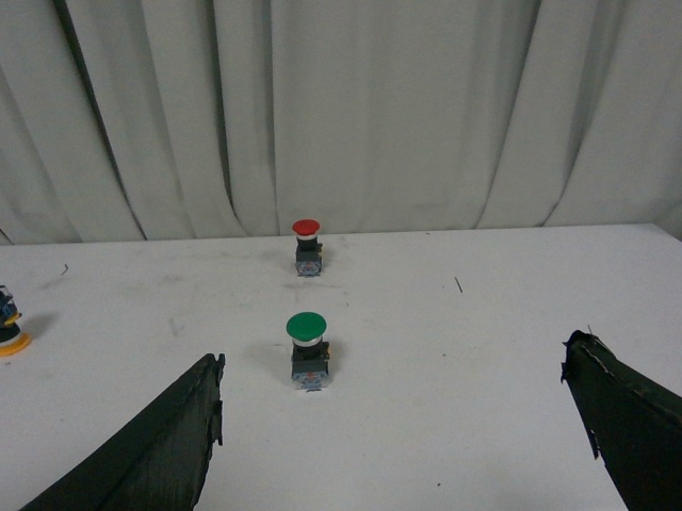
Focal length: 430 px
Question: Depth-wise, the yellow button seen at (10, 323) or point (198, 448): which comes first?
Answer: Pretty sure it's point (198, 448).

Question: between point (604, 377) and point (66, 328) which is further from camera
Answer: Point (66, 328) is further away.

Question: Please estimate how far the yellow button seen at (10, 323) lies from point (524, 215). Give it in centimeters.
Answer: Somewhere around 73.5cm.

